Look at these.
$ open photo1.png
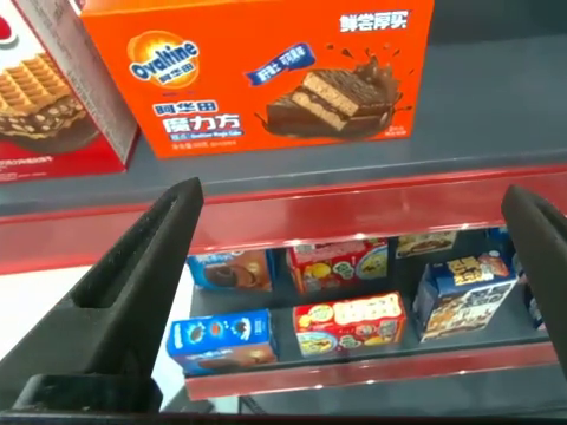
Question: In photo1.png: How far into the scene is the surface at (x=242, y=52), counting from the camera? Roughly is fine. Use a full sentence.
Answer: The image puts the surface at (x=242, y=52) at a depth of 208 millimeters.

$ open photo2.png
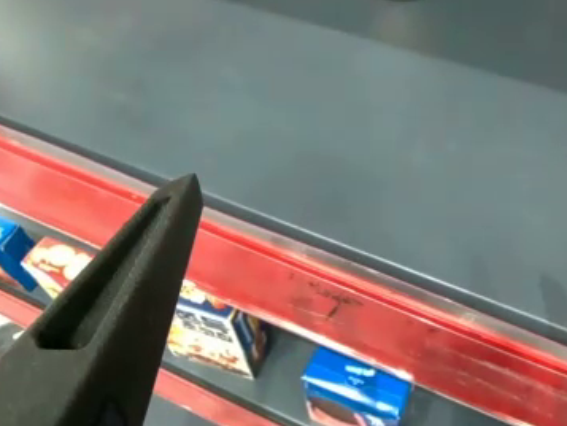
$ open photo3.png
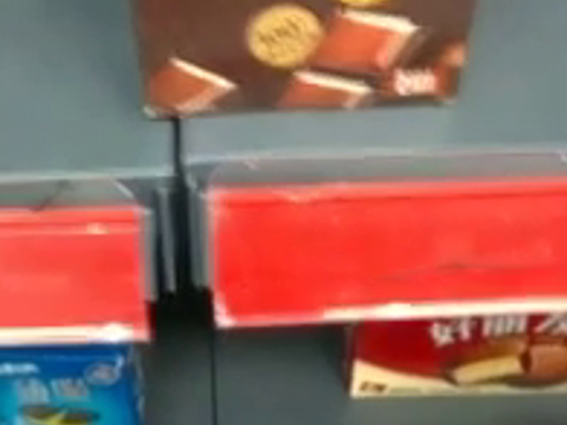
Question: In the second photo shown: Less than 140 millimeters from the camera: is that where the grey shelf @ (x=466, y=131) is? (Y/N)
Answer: N

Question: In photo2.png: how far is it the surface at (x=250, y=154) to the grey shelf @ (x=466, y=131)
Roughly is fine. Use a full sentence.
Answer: Between the surface at (x=250, y=154) and the grey shelf @ (x=466, y=131), the distance is 116 millimeters.

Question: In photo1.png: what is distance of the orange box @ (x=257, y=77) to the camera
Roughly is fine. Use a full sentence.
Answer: Seen from the camera, the orange box @ (x=257, y=77) lies at a depth of 220 millimeters.

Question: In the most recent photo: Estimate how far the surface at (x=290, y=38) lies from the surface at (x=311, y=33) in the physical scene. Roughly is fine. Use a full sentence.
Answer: The straight-line distance between the surface at (x=311, y=33) and the surface at (x=290, y=38) is 6 millimeters.

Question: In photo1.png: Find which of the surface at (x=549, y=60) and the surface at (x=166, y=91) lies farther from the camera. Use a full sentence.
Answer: In terms of distance to the camera, between the surface at (x=549, y=60) and the surface at (x=166, y=91) the larger belongs to the surface at (x=549, y=60).

